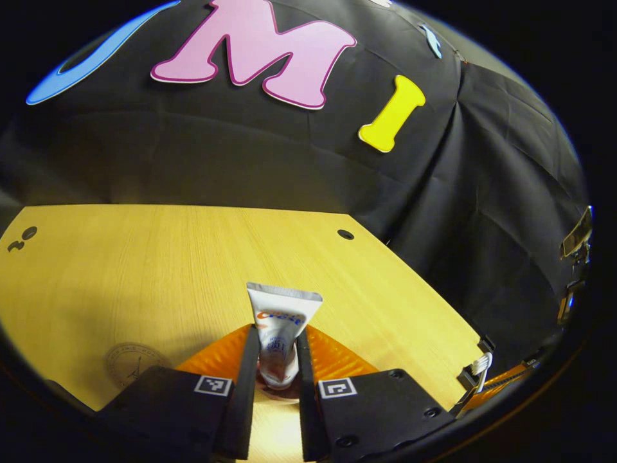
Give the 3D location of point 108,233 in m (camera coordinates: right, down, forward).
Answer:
(-0.380, -0.001, 0.257)

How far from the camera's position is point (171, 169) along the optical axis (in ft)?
1.172

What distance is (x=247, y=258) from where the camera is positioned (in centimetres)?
36.9

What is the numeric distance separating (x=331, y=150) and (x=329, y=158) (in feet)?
0.084

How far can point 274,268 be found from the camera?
1.223 feet

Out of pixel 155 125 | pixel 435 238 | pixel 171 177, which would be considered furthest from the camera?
pixel 435 238

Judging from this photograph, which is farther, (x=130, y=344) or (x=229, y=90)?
(x=229, y=90)

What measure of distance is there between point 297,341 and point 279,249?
32.3 centimetres

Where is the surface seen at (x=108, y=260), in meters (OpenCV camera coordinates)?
(-0.325, 0.051, 0.215)

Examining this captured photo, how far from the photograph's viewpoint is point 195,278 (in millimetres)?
280

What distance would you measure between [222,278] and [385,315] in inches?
12.21

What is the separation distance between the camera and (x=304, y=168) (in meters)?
0.518

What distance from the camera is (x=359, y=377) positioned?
67 mm

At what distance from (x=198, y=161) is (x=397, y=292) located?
0.560 metres

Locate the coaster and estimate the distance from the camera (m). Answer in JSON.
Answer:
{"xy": [132, 363], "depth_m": 0.120}

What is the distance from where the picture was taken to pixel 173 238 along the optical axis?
33.4 cm

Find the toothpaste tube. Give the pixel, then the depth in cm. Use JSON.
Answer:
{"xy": [283, 318], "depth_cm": 11.9}

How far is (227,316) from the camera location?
0.811 feet

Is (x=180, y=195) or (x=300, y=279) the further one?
(x=180, y=195)
